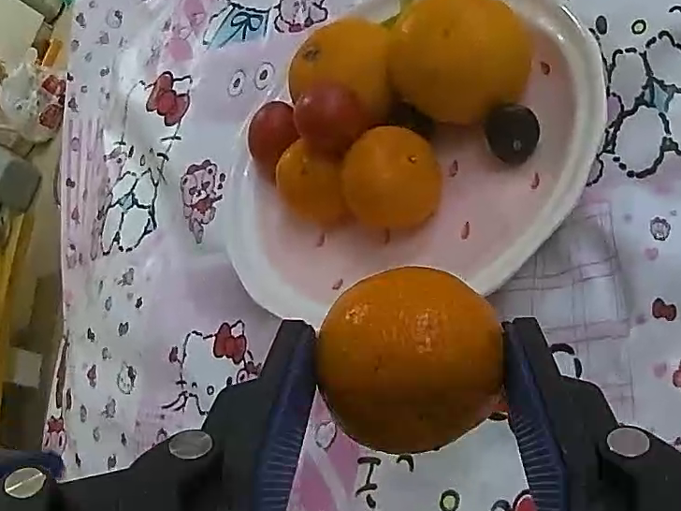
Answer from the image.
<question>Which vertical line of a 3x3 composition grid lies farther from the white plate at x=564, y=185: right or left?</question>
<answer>Left</answer>
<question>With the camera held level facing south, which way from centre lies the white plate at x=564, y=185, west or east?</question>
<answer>West</answer>
